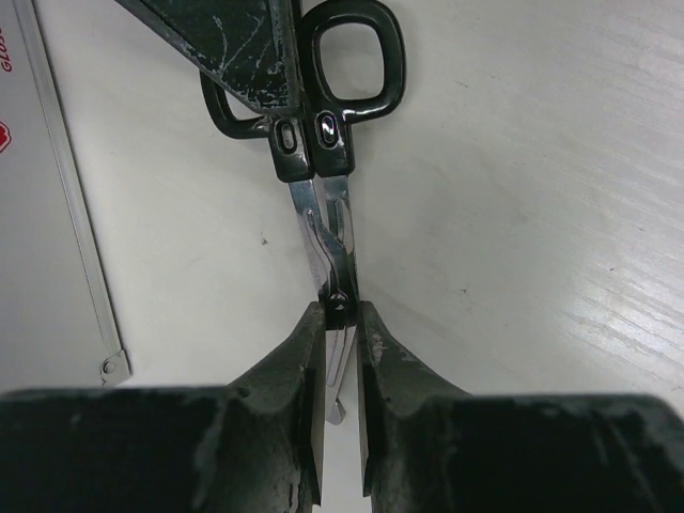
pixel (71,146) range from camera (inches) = 8.2
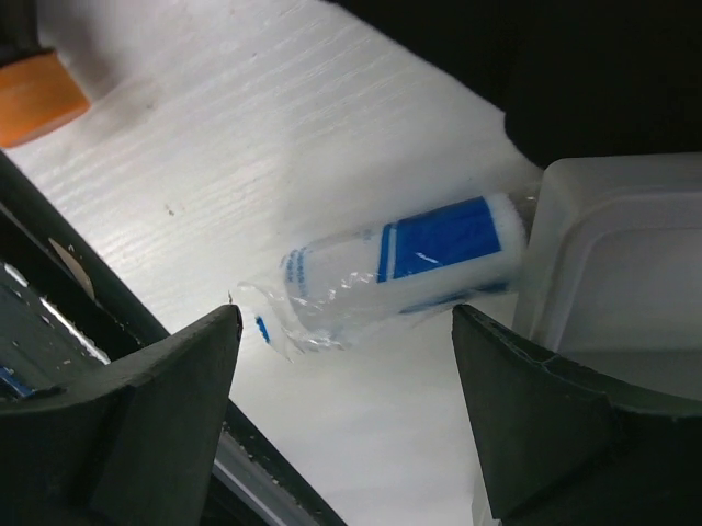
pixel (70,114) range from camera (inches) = 5.1
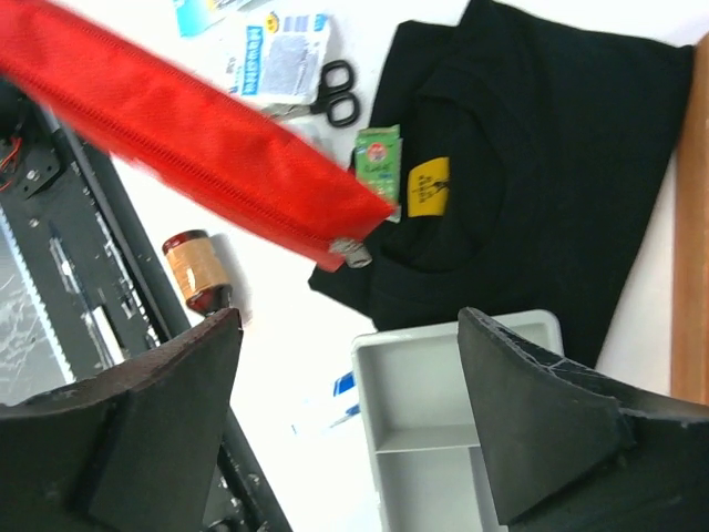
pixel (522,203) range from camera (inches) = 12.5
